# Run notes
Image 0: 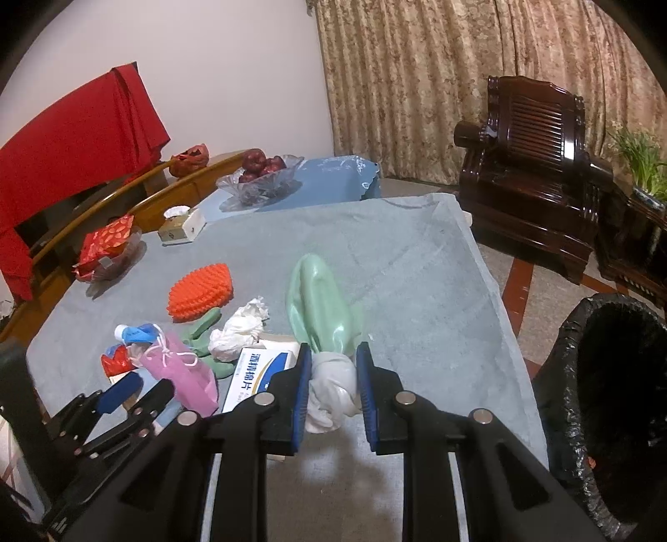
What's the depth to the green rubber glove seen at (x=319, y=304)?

Approximately 14.0 centimetres

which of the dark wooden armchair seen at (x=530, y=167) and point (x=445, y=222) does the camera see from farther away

The dark wooden armchair seen at (x=530, y=167)

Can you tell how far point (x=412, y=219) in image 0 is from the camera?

Approximately 44.2 centimetres

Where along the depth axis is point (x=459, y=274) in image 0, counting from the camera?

Approximately 30.9 centimetres

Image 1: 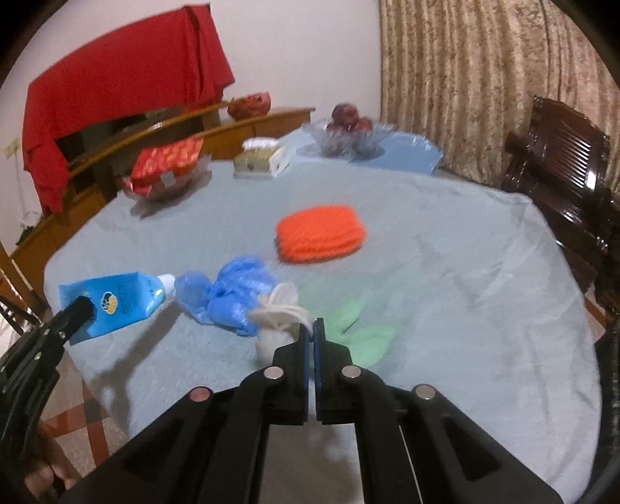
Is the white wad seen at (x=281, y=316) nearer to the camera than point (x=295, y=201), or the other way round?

The white wad seen at (x=281, y=316)

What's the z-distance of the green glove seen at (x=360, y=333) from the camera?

Approximately 21.5 centimetres

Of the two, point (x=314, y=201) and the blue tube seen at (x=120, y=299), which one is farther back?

Point (x=314, y=201)

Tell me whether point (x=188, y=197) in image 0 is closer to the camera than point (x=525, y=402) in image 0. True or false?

False

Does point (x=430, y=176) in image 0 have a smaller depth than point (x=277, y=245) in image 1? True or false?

False

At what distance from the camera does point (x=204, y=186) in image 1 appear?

Approximately 55.7 centimetres

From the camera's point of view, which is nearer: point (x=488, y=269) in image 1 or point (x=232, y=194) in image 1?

Point (x=488, y=269) in image 1

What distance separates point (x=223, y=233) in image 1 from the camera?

Approximately 37.5 centimetres

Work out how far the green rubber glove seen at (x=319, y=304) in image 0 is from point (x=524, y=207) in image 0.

Approximately 125.2 centimetres

